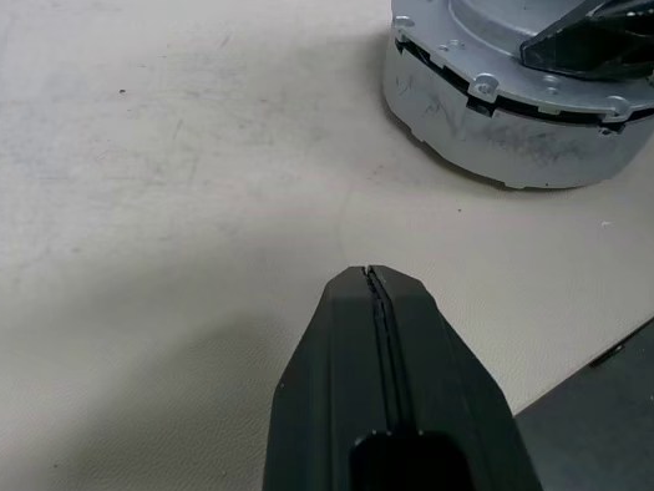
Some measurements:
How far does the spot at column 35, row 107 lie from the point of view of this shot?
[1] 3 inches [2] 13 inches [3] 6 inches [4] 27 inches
[3]
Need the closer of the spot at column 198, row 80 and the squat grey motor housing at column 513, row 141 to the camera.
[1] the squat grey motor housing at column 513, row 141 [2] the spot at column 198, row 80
[1]
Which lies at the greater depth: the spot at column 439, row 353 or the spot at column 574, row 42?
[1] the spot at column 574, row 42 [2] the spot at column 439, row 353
[1]
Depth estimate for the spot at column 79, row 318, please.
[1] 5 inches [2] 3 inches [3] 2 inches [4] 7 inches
[1]
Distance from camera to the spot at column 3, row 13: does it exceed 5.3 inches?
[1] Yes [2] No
[1]
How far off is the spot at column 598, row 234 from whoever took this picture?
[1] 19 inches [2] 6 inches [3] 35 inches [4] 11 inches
[2]
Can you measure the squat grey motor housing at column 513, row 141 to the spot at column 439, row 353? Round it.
4 inches
